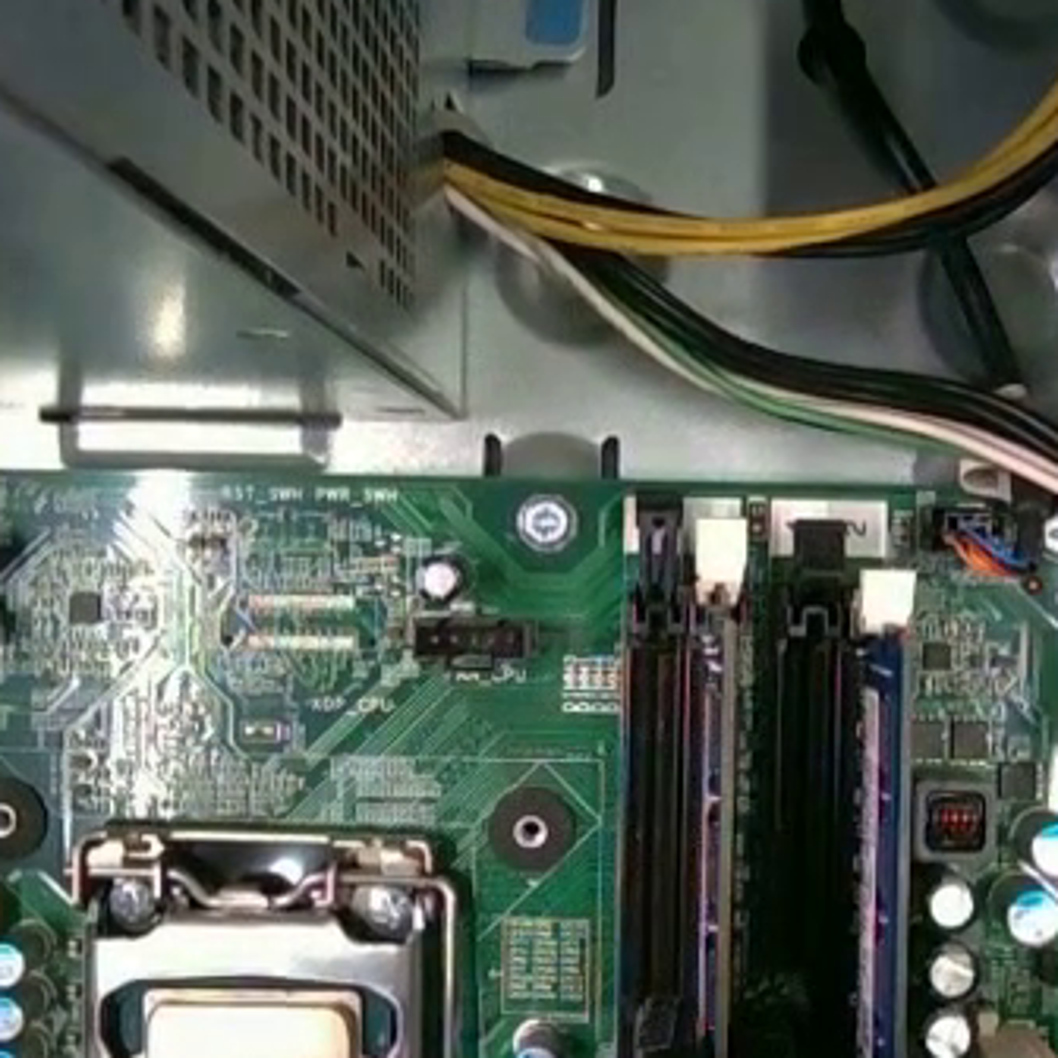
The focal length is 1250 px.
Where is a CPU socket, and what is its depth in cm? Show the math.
Location: (272, 971)
Opposite edges: (87, 1052), (455, 1037)
Size in the image = √((455 - 87)² + (1052 - 1037)²) = 368 px
Actual size ≈ 5.0 cm
Depth = focal length · actual size / size in the image = 1250 · 5.0 / 368 = 17.0 cm
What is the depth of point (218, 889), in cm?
17.3
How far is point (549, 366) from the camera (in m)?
0.18
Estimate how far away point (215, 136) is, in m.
0.08
